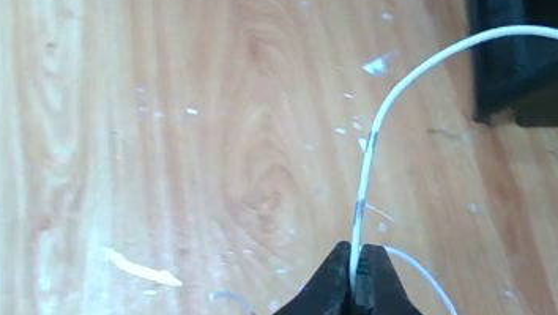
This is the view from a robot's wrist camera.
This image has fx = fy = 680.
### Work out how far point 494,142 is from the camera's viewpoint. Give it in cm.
Approx. 29.5 cm.

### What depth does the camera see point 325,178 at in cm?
Approx. 29.5 cm.

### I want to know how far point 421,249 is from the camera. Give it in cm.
Approx. 27.9 cm.

